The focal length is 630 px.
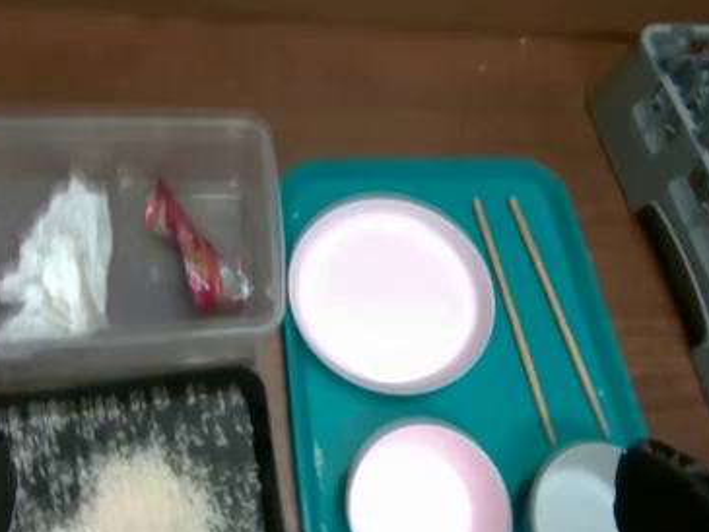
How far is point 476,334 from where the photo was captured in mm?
565

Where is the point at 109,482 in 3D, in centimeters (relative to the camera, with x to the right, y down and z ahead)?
(-18.2, 16.1, 46.3)

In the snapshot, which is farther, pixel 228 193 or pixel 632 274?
pixel 632 274

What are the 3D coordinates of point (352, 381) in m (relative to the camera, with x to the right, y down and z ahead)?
(-0.003, 0.093, 0.516)

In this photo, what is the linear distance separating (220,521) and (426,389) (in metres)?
0.190

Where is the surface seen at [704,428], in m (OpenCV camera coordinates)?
(0.316, 0.146, 0.593)

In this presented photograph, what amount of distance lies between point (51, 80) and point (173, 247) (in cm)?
23.0

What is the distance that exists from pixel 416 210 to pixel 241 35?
0.936 feet

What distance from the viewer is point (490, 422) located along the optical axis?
0.549 meters

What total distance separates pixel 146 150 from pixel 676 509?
19.52 inches

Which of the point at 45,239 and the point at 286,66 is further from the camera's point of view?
the point at 286,66

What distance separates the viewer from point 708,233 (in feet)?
1.985

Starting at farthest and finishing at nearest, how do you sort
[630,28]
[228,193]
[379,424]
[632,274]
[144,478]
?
1. [630,28]
2. [632,274]
3. [228,193]
4. [379,424]
5. [144,478]

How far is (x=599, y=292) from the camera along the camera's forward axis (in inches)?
24.06

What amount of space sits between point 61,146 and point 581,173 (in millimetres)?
525

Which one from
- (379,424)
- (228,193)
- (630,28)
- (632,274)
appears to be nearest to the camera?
(379,424)

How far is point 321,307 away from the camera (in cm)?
55.4

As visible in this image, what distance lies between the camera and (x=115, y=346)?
1.384ft

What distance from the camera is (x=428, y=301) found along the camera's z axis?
579mm

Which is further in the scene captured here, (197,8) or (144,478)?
(197,8)

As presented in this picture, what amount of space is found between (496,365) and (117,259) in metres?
0.345

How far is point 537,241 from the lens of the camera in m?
0.637

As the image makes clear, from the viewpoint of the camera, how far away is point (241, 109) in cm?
63.9
